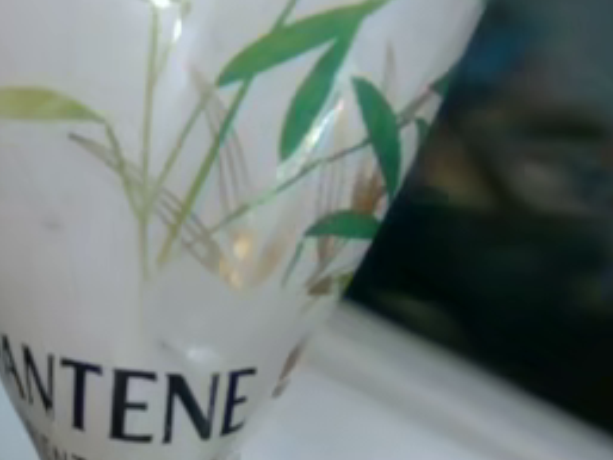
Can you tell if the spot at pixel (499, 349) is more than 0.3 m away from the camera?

yep

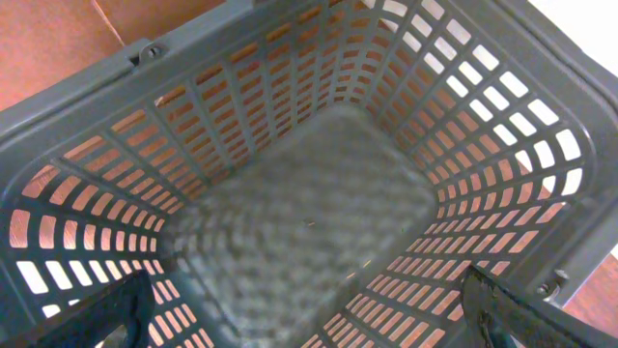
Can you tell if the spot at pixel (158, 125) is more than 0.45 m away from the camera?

nope

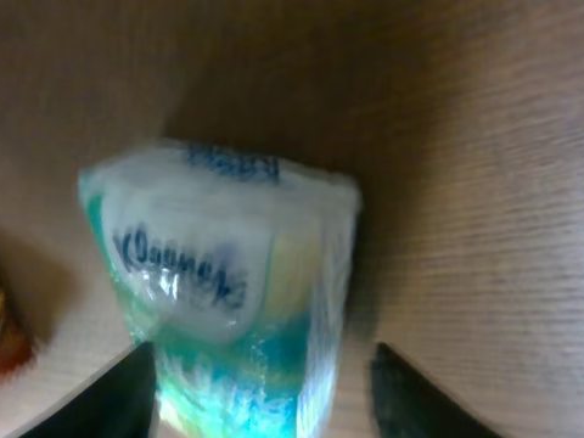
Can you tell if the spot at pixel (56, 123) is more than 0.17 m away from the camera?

nope

